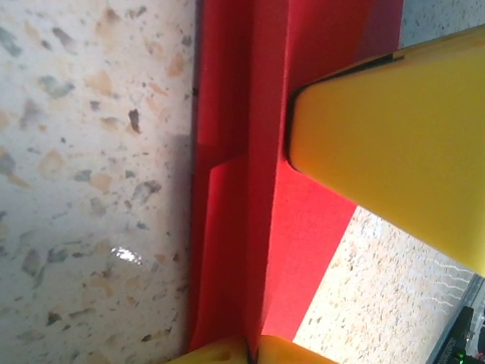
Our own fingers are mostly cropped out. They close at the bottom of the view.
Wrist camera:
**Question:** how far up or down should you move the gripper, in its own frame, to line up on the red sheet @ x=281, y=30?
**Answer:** 70 mm up

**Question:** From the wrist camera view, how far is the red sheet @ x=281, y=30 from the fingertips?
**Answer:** 71 mm

